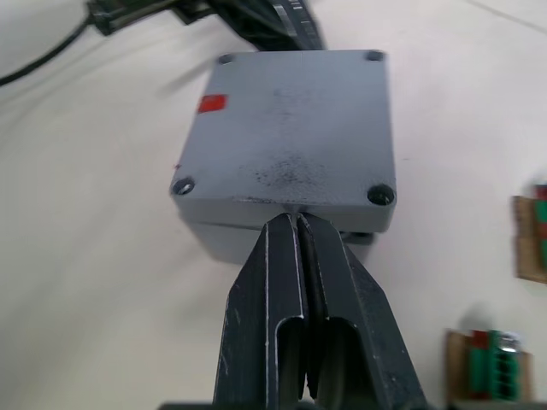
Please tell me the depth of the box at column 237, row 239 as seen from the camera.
12.8 centimetres

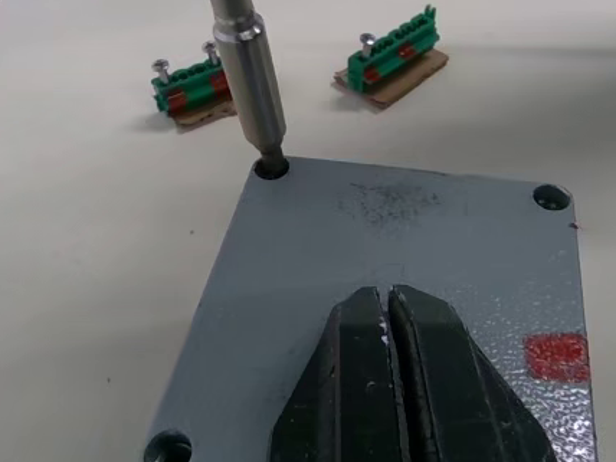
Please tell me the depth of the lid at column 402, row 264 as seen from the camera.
11.0 centimetres

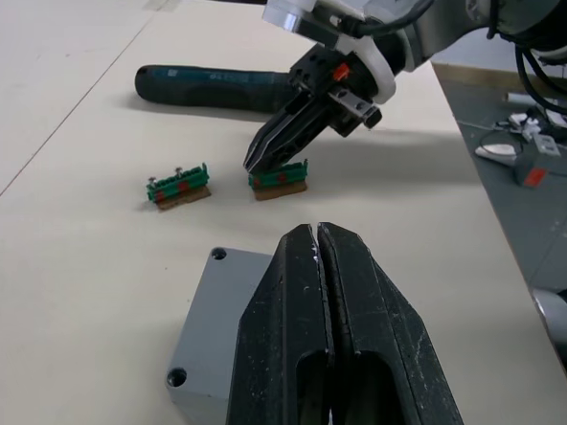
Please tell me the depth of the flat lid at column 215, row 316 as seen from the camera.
16.7 centimetres

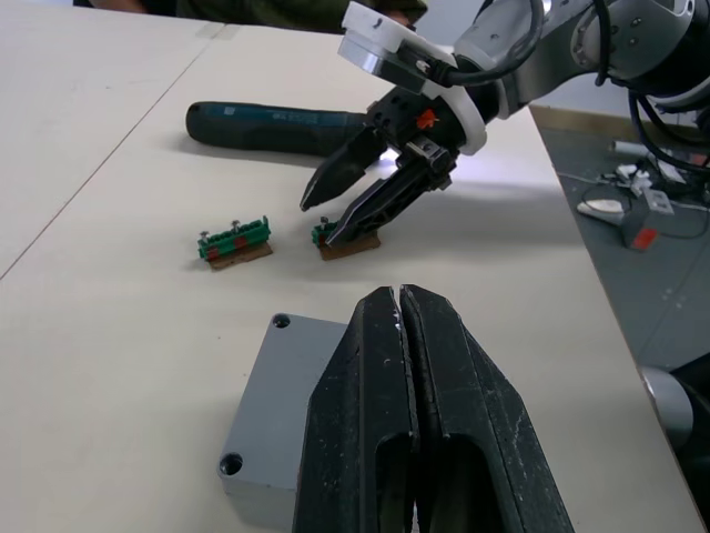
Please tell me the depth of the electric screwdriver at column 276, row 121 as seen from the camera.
36.6 centimetres

